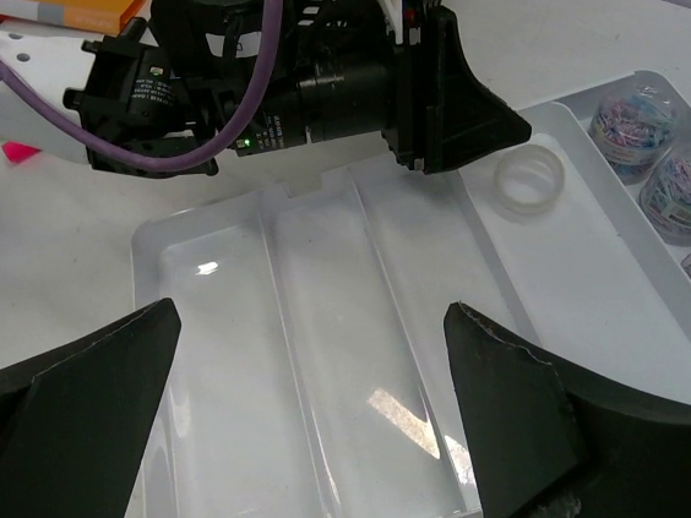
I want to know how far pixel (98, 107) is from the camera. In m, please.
0.270
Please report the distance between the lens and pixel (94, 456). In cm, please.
9.7
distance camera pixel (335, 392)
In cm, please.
34.1
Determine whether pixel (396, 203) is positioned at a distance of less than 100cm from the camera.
Yep.
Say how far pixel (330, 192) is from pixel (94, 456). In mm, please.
337
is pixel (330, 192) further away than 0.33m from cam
Yep.
